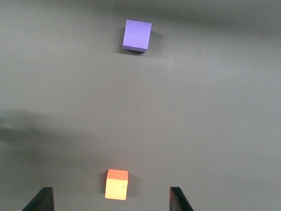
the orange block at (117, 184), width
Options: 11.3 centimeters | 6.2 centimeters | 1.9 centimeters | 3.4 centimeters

6.2 centimeters

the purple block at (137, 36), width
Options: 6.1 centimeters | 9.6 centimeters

6.1 centimeters

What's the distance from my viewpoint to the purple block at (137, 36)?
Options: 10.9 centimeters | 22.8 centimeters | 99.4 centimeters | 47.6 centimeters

47.6 centimeters

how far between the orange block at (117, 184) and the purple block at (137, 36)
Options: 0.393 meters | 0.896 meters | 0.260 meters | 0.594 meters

0.393 meters

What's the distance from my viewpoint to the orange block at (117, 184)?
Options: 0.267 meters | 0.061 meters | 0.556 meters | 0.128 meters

0.556 meters

